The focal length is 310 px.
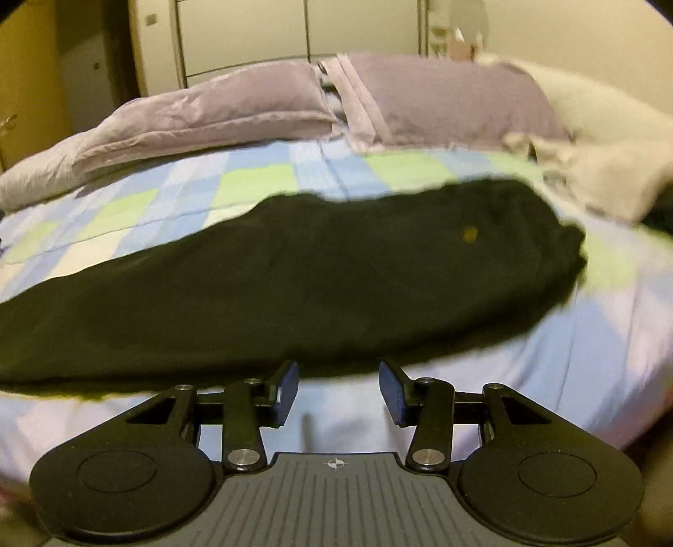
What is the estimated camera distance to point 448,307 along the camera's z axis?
210 mm

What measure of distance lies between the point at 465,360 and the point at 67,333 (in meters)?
0.340

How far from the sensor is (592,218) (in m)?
0.379

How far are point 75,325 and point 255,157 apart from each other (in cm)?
51.9

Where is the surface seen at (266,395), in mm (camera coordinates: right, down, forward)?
(-22, 31, 92)

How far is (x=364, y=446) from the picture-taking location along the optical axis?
0.160 m

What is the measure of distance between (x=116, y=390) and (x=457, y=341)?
25.6 centimetres

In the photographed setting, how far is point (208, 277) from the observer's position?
267 millimetres

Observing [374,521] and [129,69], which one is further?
[129,69]

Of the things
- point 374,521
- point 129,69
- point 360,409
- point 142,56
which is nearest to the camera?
point 374,521

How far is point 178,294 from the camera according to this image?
0.820 ft

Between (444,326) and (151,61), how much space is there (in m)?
2.242

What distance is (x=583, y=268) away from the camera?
9.88 inches

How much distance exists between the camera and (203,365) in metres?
0.191

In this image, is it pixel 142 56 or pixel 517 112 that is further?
pixel 142 56

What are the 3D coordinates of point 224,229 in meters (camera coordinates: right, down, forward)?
(-0.117, -0.067, 0.311)

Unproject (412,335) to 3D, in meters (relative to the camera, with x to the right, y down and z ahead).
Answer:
(0.050, 0.027, 0.202)

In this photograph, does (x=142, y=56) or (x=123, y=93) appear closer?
(x=142, y=56)

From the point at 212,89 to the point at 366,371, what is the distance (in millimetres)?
824

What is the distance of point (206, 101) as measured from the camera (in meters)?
0.637

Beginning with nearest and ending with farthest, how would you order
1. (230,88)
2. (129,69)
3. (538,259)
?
1. (538,259)
2. (230,88)
3. (129,69)

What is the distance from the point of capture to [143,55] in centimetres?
127.2

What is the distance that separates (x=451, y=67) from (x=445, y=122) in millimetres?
295
